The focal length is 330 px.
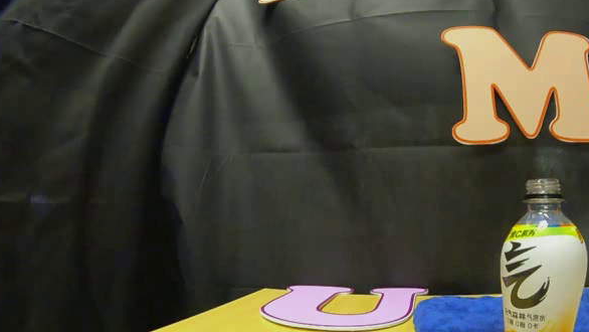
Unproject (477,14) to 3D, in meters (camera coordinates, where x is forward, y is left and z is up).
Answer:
(0.588, -0.373, 0.423)

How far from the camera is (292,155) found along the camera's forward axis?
0.73 m

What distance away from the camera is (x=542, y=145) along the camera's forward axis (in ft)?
1.59

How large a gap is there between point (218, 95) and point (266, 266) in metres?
0.49

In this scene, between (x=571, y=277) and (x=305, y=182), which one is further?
(x=305, y=182)

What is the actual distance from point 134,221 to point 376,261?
1.832ft

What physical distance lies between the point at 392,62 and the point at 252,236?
1.746ft

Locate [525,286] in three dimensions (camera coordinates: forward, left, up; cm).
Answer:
(14.2, -13.4, -8.0)

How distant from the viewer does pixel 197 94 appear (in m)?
0.80

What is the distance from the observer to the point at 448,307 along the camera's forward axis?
37.1 cm

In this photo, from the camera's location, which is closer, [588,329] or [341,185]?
[588,329]

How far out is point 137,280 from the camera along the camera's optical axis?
648mm

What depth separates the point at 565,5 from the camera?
0.49 m

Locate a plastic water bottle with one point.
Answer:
(542, 281)

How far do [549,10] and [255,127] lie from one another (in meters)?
0.77

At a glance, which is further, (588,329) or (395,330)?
(395,330)

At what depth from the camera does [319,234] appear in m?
0.67

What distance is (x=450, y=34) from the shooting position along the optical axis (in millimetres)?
603
